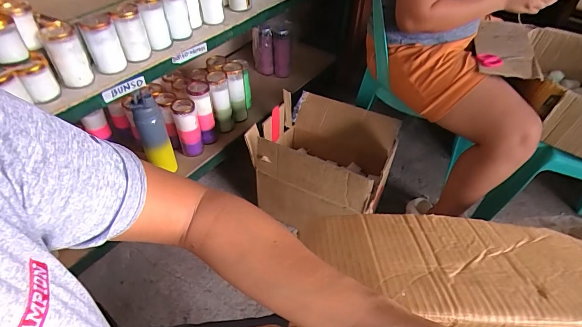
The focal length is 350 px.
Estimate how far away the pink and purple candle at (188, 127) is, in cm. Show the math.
Edges: (180, 99), (195, 156)
Physical size: about 19.9 cm
Apparent size = sqrt((195 - 180)^2 + (156 - 99)^2) = 59 px
Depth = focal length * physical size / apparent size = 350 * 19.9 / 59 = 118.1 cm
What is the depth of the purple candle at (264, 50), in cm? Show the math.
Edges: (261, 25), (264, 75)
Physical size: about 22.7 cm
Apparent size = sqrt((264 - 261)^2 + (75 - 25)^2) = 50 px
Depth = focal length * physical size / apparent size = 350 * 22.7 / 50 = 158.9 cm
